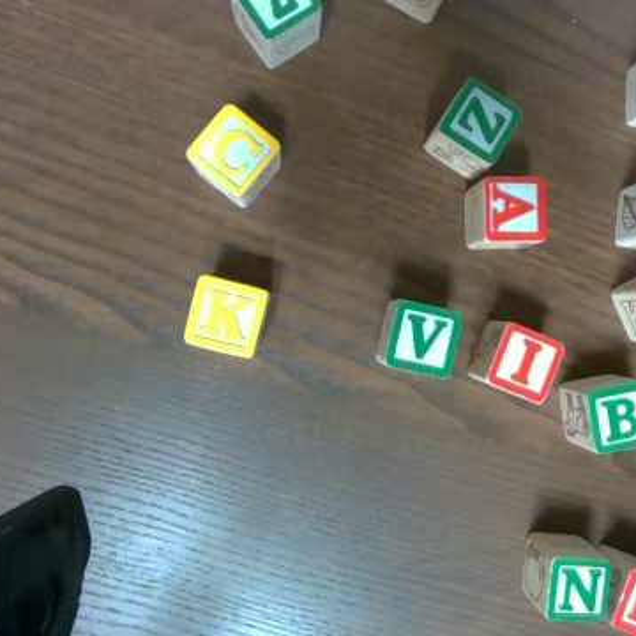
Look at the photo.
If the photo were rotated a quarter turn counterclockwise, would the red-faced cube seen at (506, 200) end up nearer the bottom or top?
Top.
Which direction, right or left in the image, do you nudge the red-faced cube seen at (506, 200) to move it nearer the yellow-faced cube seen at (235, 151)?
Left.
